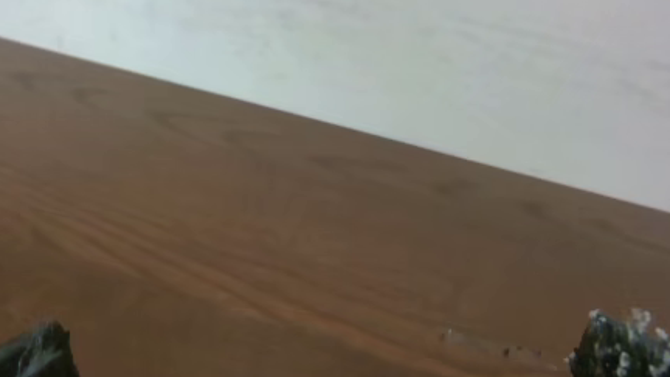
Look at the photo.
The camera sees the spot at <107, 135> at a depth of 51.2 centimetres.
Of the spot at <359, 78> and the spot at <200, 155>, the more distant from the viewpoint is the spot at <359, 78>.
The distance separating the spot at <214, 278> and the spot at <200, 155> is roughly 18.4 centimetres.
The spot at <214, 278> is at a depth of 35.6 centimetres.
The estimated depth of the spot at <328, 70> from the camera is 61.5 centimetres.
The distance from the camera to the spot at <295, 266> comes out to 38.1 centimetres.
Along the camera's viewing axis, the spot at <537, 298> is 39.4 centimetres out.
